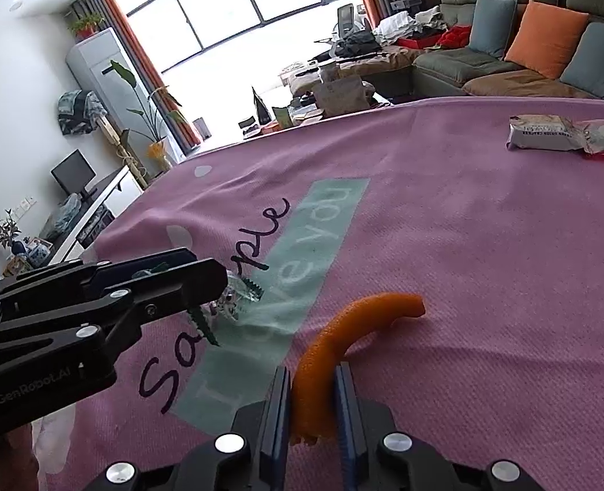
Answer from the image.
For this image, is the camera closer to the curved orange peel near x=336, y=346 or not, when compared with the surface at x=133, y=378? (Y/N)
Y

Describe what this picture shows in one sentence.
A black gripper holds a curved orange object over a pinkish-purple cloth in a living room, while another black gripper reaches in from the left with a small clear and green item.

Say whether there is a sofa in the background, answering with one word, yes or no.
Yes

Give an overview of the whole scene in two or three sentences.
Two black grippers work above a pinkish-purple cloth with a pale green band and dark handwritten-style lettering; one holds a curved orange object and the other a small clear and green item. A wrapped package lies on the cloth at the right. Behind it are a sofa with orange and blue-grey cushions, a bright window, a potted plant and a desk with a monitor.

